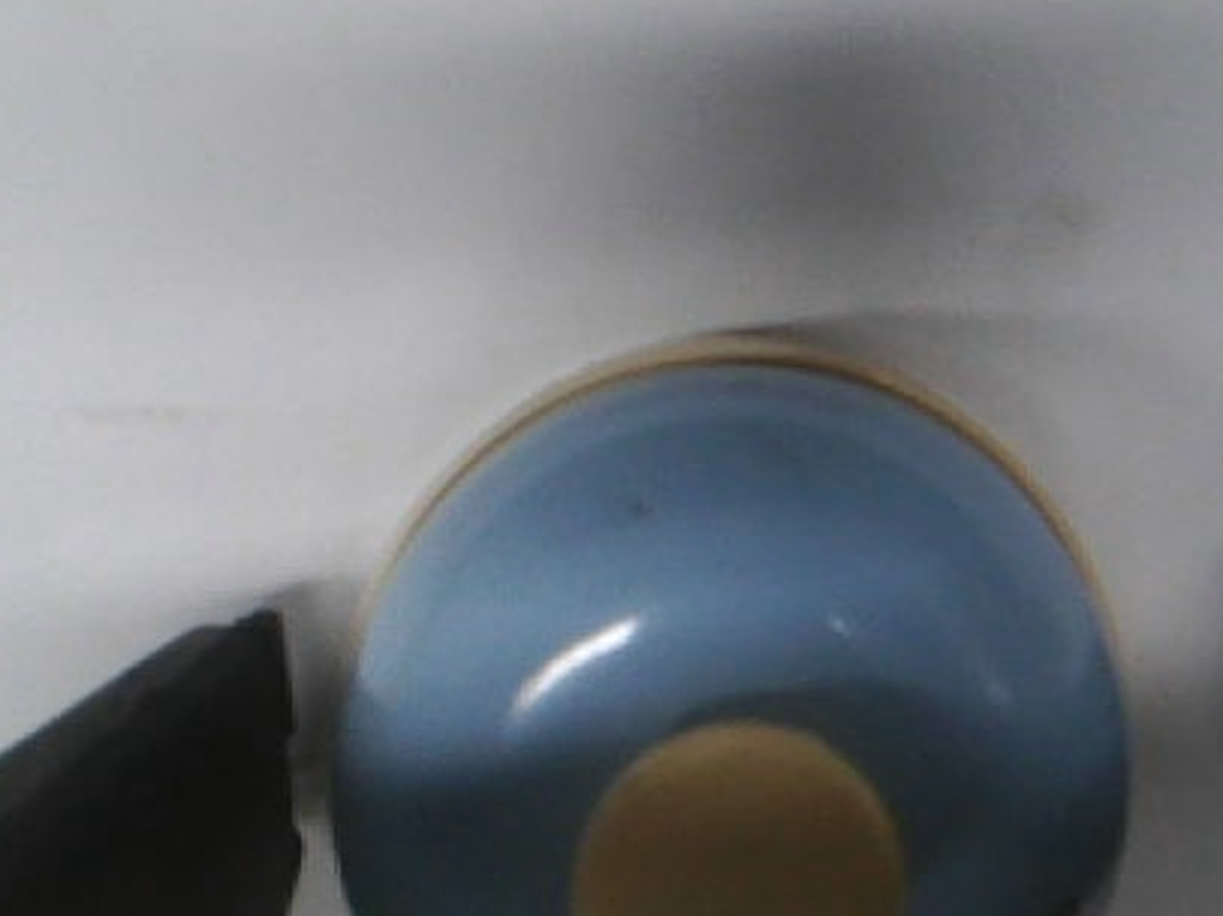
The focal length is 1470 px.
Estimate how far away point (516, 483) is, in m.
0.10
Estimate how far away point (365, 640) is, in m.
0.11
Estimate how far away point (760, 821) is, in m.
0.09
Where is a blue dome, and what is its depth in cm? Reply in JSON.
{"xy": [727, 745], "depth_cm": 9.0}
